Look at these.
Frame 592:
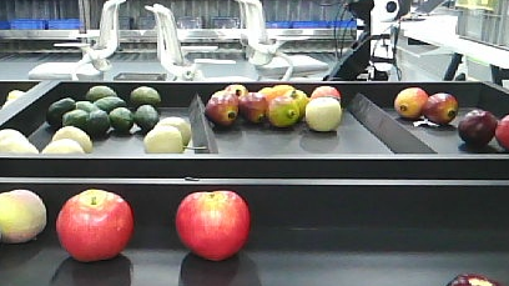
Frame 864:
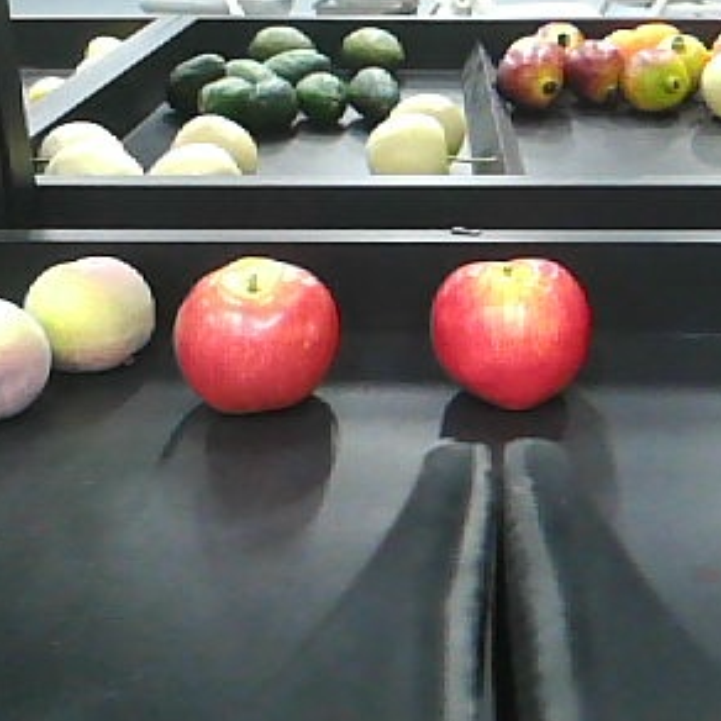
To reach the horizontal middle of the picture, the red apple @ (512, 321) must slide left.
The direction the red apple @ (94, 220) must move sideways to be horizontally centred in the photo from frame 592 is right.
